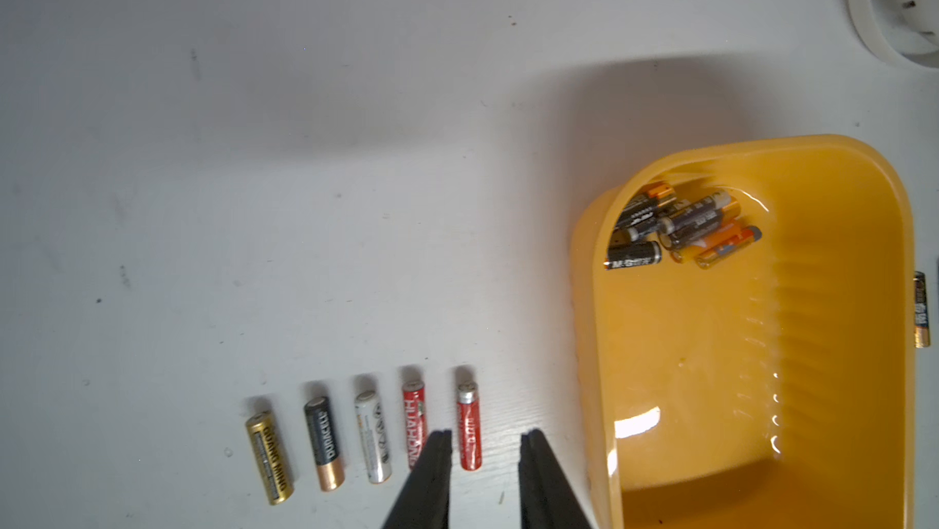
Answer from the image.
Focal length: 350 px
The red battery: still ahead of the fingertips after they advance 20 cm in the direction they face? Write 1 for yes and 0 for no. 0
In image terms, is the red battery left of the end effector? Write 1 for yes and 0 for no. 1
